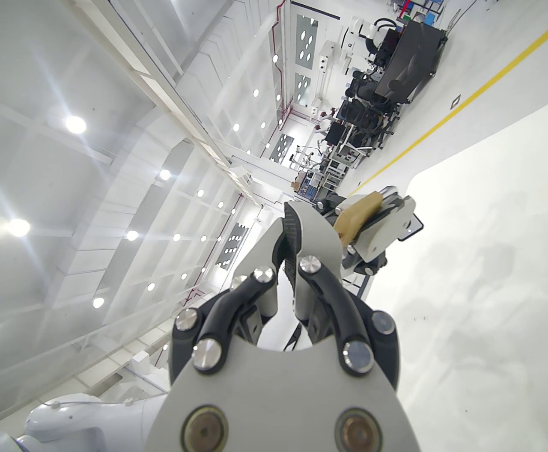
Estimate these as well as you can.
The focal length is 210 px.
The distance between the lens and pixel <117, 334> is 423.8 cm.
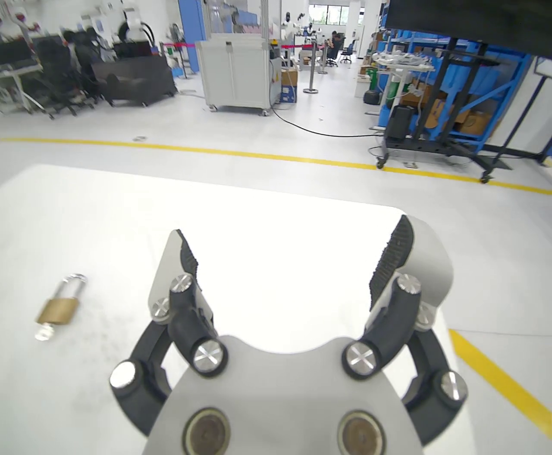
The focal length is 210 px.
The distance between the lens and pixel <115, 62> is 291.4 cm.
